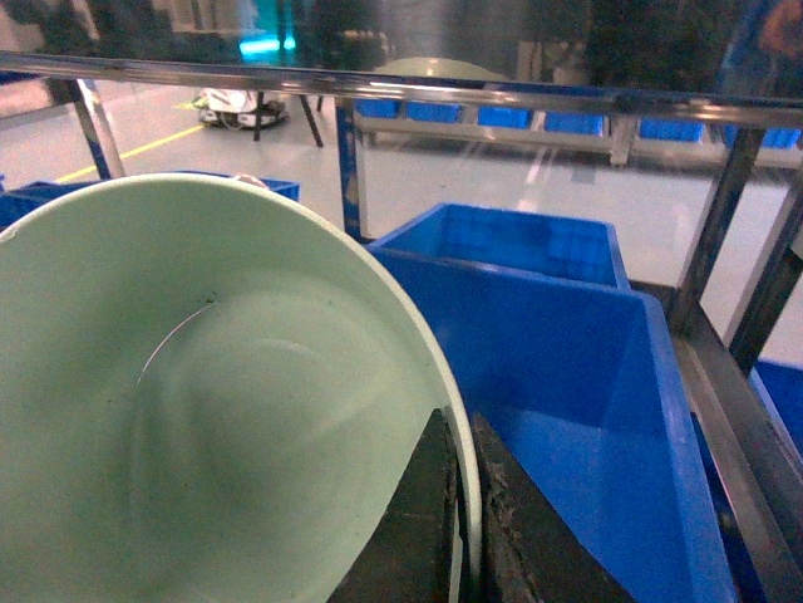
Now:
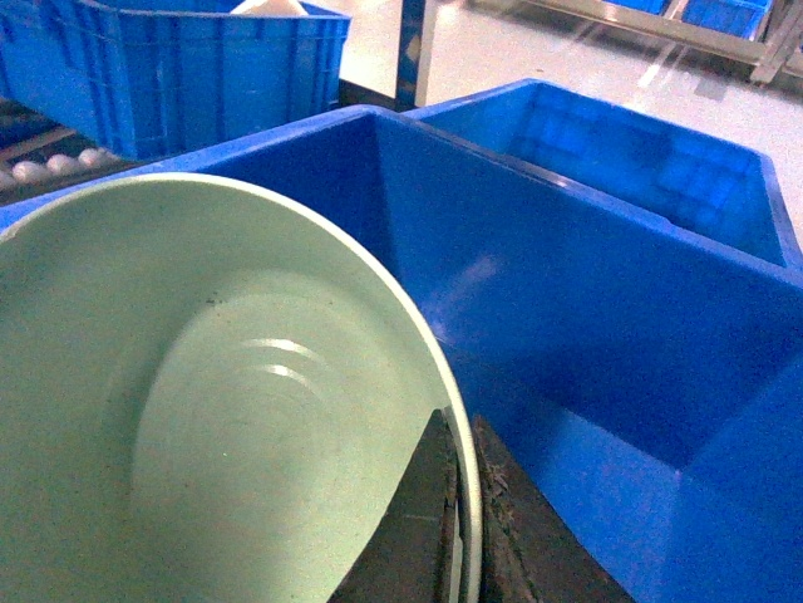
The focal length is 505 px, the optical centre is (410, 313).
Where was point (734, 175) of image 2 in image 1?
[595, 240]
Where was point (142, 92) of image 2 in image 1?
hidden
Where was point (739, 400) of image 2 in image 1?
[615, 370]
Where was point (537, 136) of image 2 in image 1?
[456, 240]
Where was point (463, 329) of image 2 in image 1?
hidden
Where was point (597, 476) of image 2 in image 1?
[549, 444]
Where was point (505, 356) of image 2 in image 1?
[471, 385]
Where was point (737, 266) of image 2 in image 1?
[584, 292]
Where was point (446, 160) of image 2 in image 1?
[406, 267]
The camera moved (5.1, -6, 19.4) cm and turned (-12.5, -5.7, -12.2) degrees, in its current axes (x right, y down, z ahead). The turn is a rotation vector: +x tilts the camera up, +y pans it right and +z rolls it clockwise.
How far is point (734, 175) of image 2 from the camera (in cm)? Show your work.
Match in image 1: (595, 240)
Lens distortion: small
With the camera's turn undone = (595, 240) rotated by (12.5, 5.7, 12.2) degrees = (690, 168)
Shift in x = 690 - 734 = -44 px
Pixels from centre = 690 - 410 = 280 px
Depth = (focal length · move right - pixels from centre · move ahead) / shift = (505 · 5.1 - 280 · 19.4) / (-44) = (2575.5 - 5432) / (-44) = -2856.5 / (-44) = 64.9 cm
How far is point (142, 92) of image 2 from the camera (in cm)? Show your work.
Match in image 1: hidden, so can't triangulate
Depth by eye ≈ 55.9 cm
